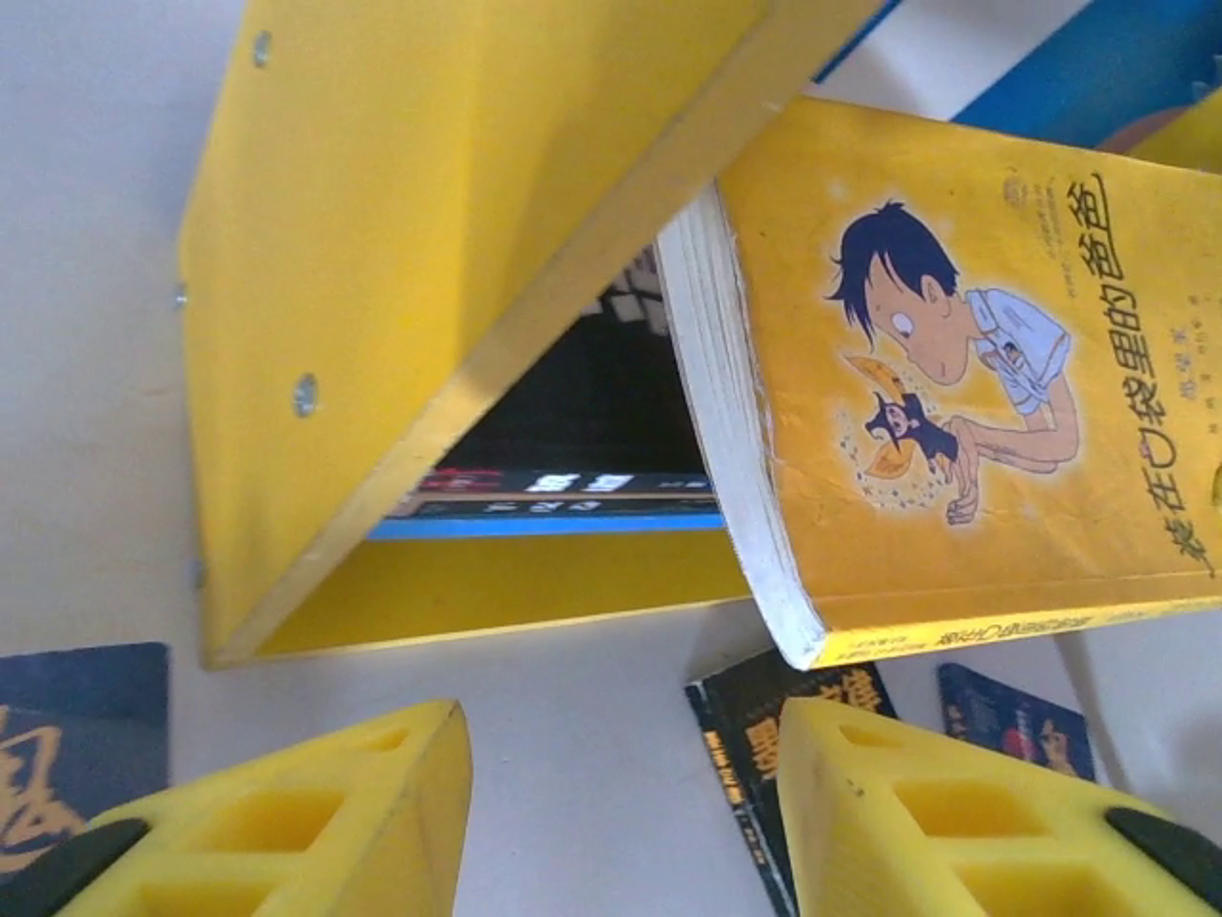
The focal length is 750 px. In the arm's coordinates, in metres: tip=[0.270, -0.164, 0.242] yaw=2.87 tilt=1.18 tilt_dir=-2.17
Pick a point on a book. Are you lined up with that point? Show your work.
Book: at (951, 325)
Spot straight below the gripper: (200, 895)
Gap right in the picture ≈ 0.104 m
Gap up in the picture ≈ 0.122 m
Picture right, in the arm's axes = (cos(yaw), sin(yaw)) = (cos(2.87), sin(2.87)) = (-0.963, 0.268)
Picture up, in the arm's axes = (-sin(yaw), cos(yaw)) = (-0.268, -0.963)
Move = gap right × picture right + gap up × picture up = 0.104 × (-0.963, 0.268) + 0.122 × (-0.268, -0.963) = (-0.133, -0.090) m
Goal = tip + move = (0.270, -0.164) + (-0.133, -0.090) = (0.137, -0.254) m
Distance to move = √((-0.133)² + (-0.090)²) = 0.161 m
Lined up (within 0.02 m)? 0.161 ≥ 0.02, so no
